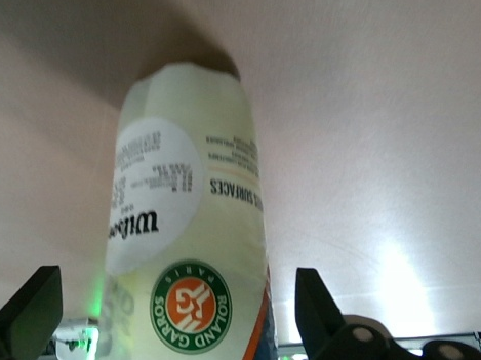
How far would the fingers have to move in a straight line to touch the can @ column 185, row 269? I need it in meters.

0.024 meters

